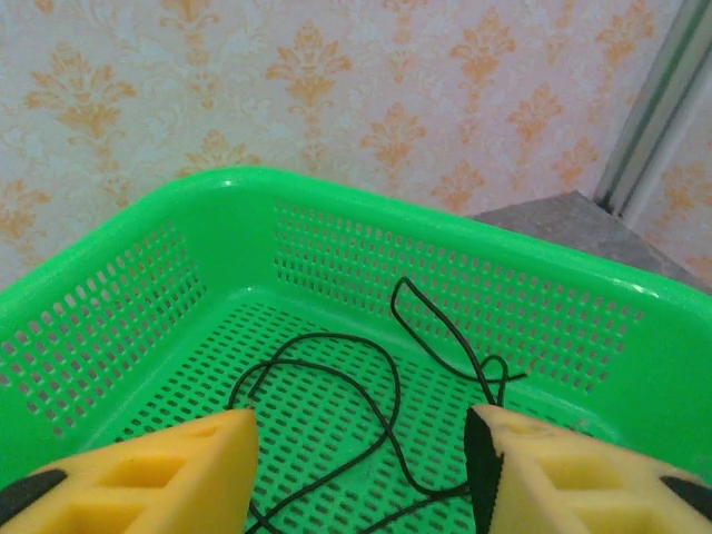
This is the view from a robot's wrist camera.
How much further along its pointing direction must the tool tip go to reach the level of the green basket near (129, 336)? 6.4 inches or so.
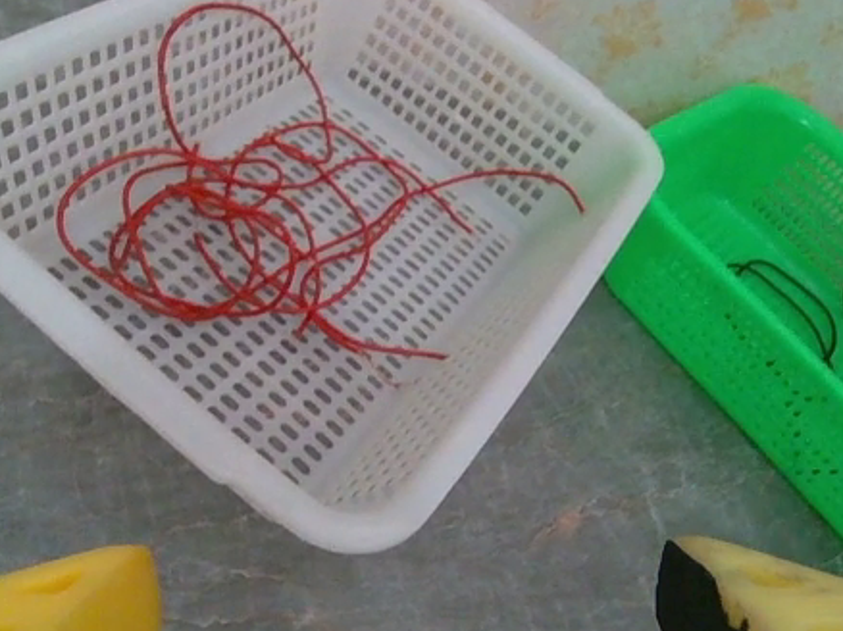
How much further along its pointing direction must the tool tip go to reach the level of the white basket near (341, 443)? 9.8 inches or so.
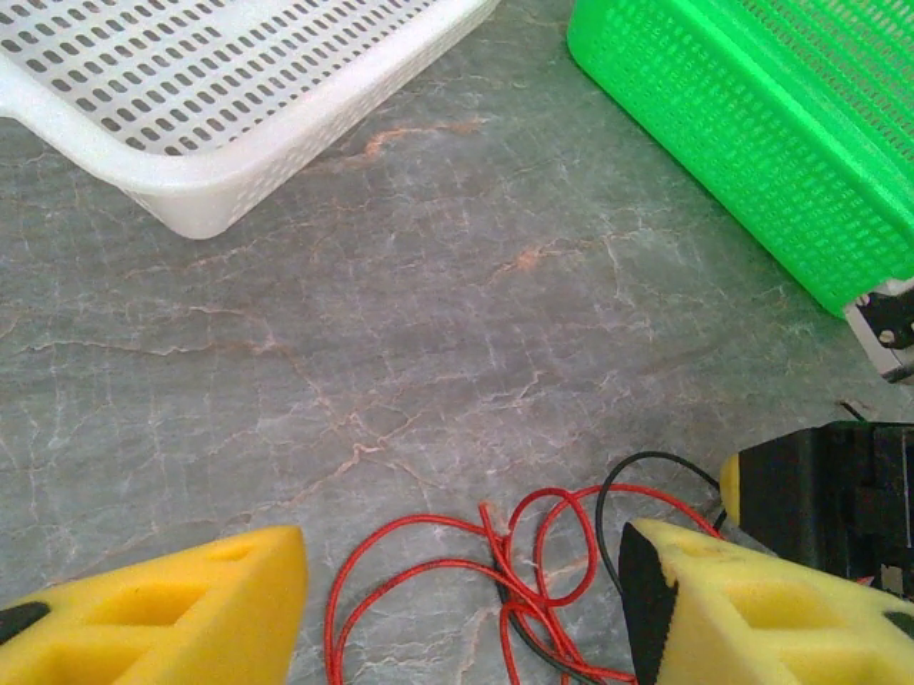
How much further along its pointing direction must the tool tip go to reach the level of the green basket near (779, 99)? 10.4 inches or so.
